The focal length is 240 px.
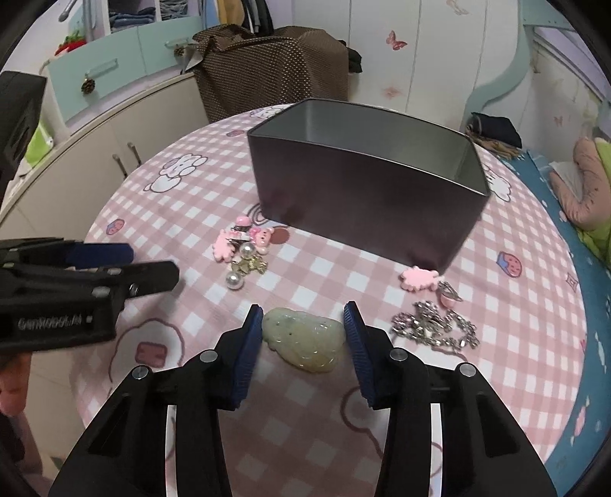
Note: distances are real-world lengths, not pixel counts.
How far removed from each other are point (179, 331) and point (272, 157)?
0.394ft

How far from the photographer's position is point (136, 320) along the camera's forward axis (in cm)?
12.4

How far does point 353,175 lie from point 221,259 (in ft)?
0.333

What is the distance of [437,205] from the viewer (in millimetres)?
112

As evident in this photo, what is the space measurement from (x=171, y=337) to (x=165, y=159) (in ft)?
0.846

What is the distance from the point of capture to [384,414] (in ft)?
0.300

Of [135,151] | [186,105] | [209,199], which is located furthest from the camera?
[186,105]

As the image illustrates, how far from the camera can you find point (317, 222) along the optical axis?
0.162 m

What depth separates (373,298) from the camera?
0.135 metres

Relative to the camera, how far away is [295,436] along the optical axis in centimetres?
8.6

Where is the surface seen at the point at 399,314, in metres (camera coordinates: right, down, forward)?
(0.055, 0.038, 0.127)

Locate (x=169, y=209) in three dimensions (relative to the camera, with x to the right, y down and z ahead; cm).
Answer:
(-12.7, -3.8, 19.5)

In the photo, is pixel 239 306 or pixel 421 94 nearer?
pixel 239 306

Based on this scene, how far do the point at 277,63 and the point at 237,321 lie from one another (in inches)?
33.01

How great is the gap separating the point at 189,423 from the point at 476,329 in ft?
0.512

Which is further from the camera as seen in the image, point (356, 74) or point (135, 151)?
point (356, 74)

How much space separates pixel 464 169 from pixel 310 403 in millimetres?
190

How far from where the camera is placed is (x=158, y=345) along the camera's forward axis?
115mm

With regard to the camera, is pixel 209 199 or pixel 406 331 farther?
pixel 209 199

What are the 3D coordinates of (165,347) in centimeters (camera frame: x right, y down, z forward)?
(-8.3, 5.8, 11.4)

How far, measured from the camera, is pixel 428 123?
6.14 inches

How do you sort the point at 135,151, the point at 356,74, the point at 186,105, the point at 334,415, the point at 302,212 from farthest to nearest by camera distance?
1. the point at 356,74
2. the point at 186,105
3. the point at 135,151
4. the point at 302,212
5. the point at 334,415

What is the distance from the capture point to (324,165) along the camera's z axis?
0.128 meters
